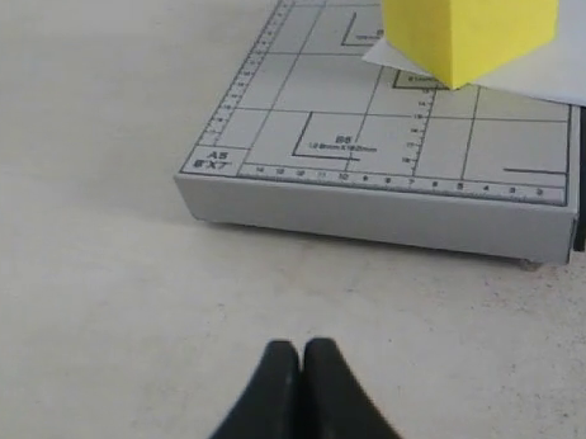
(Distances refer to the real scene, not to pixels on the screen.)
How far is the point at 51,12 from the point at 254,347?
16.39 inches

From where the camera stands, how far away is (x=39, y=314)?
1.018 ft

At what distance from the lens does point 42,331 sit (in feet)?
0.992

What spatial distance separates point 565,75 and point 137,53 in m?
0.306

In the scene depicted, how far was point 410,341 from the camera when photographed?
0.255 m

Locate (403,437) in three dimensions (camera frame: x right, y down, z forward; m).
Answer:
(0.041, 0.080, 0.230)

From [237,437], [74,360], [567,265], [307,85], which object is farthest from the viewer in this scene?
[307,85]

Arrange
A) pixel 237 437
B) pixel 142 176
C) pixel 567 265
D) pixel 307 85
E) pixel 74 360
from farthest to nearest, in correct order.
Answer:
pixel 142 176 > pixel 307 85 > pixel 74 360 > pixel 567 265 > pixel 237 437

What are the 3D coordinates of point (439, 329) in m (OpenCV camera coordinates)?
(0.060, 0.045, 0.257)

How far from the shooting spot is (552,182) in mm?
248

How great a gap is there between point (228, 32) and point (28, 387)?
11.32 inches

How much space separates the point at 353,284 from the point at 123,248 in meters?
0.126

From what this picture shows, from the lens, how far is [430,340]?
254 mm

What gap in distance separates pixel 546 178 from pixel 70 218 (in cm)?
25.0

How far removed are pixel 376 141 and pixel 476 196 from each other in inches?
2.23

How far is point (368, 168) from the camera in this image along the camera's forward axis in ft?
0.906

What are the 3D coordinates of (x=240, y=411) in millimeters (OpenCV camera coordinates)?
(-7, 27, 89)

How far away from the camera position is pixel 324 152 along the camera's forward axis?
0.290 m

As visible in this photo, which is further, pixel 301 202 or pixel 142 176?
pixel 142 176

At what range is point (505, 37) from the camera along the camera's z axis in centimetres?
29.2

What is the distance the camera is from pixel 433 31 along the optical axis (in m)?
0.290

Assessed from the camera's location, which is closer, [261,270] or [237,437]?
[237,437]

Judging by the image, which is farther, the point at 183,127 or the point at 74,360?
the point at 183,127
